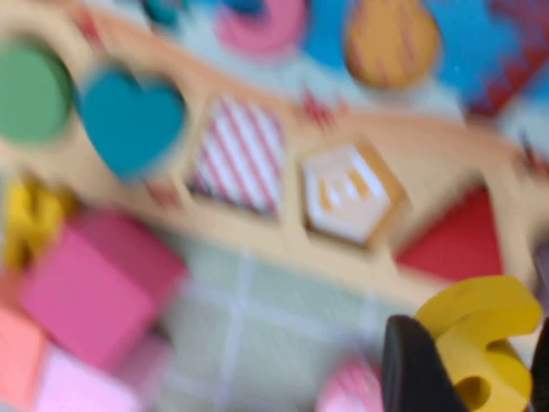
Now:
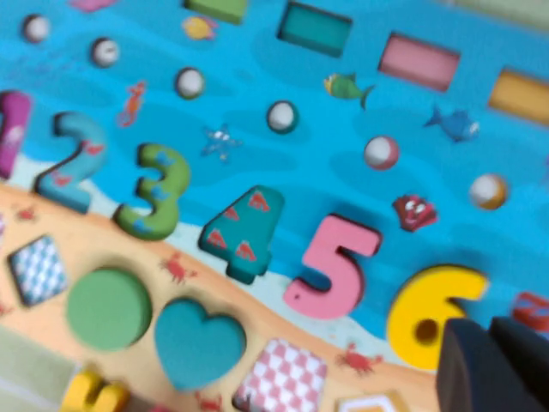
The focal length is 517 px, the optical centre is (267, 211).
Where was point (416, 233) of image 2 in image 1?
out of view
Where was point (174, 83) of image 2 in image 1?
out of view
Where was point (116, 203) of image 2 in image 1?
out of view
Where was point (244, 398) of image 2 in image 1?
[196, 176]
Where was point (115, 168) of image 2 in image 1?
out of view
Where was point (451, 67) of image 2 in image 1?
out of view
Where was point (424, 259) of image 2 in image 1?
out of view
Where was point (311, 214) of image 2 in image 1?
out of view
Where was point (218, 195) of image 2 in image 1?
out of view
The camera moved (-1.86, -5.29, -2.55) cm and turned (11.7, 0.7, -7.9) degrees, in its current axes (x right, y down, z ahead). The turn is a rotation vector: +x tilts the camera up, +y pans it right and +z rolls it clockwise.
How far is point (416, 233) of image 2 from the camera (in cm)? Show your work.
In image 1: out of view, so can't triangulate
Estimated depth: about 18.4 cm
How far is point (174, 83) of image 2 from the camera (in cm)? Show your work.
In image 1: out of view, so can't triangulate
Estimated depth: about 19.9 cm
